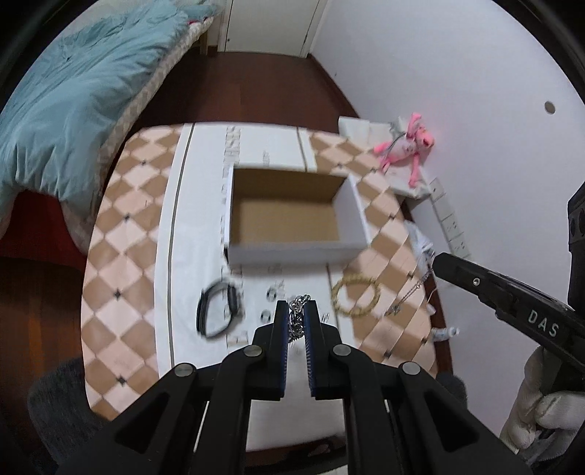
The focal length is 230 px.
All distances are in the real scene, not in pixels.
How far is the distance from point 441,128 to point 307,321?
0.99 m

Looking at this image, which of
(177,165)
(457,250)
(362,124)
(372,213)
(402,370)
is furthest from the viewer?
(362,124)

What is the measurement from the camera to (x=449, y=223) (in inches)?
29.21

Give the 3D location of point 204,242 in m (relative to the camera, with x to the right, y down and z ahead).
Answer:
(-0.126, -0.008, 0.300)

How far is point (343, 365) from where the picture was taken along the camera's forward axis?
0.07 metres

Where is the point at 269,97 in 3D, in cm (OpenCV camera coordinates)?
(-16.4, -100.8, 124.1)

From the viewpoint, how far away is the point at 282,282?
0.31 m

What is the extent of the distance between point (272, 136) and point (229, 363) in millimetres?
444

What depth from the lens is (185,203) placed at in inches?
12.45

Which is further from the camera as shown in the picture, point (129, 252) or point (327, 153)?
point (327, 153)

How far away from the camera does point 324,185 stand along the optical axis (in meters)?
0.34

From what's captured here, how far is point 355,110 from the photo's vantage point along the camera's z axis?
1255mm

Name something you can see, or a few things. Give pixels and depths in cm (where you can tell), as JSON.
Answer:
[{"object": "thin silver necklace", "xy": [406, 298]}, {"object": "silver chain", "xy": [297, 311]}, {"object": "open white cardboard box", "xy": [293, 252], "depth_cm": 27.0}, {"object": "gold bead bracelet", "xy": [357, 296]}, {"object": "black band", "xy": [219, 311]}, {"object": "teal blanket", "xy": [73, 99]}]

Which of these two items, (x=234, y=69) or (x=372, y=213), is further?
(x=234, y=69)

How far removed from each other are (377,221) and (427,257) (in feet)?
1.80

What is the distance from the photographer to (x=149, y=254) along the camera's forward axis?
27.0 centimetres

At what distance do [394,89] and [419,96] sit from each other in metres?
0.20

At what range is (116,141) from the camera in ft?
1.20
